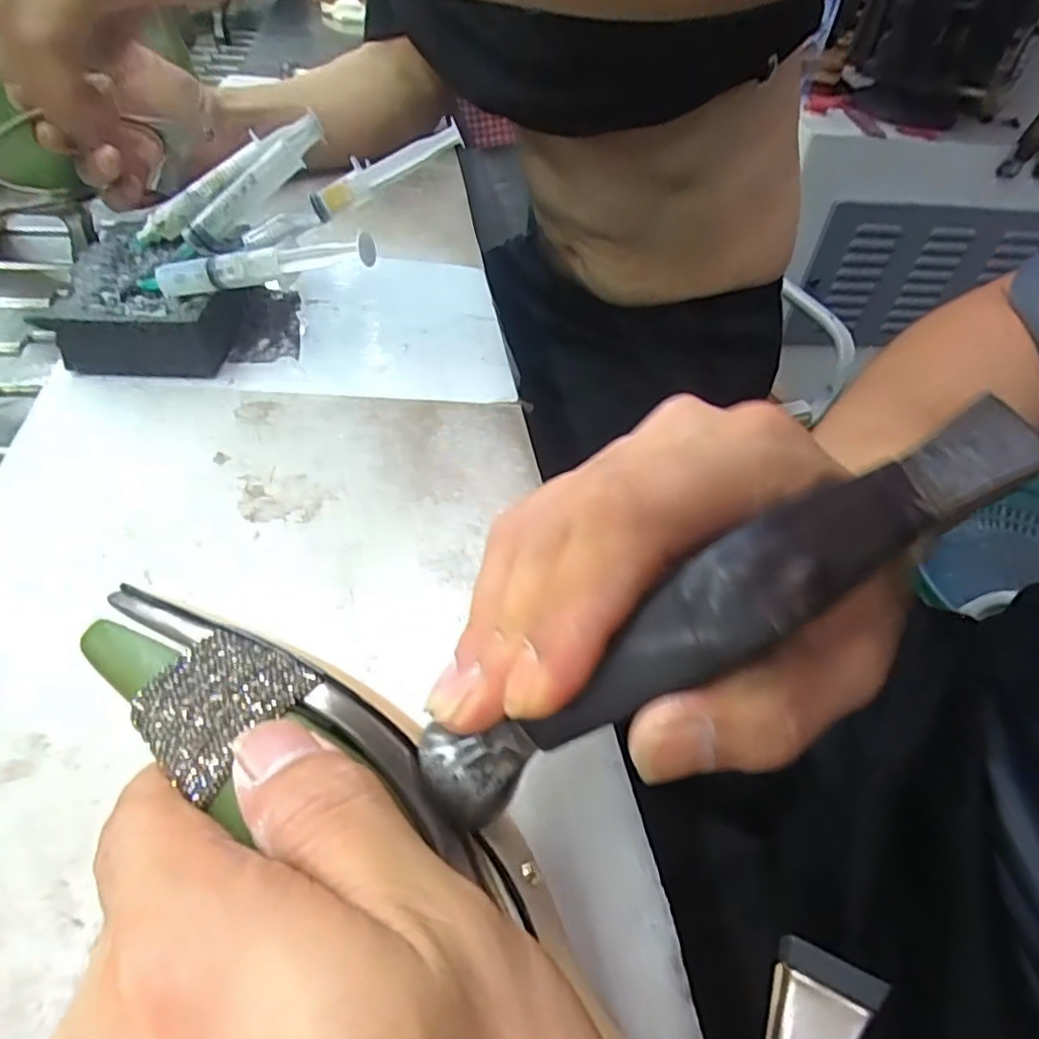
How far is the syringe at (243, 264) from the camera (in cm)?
34.4
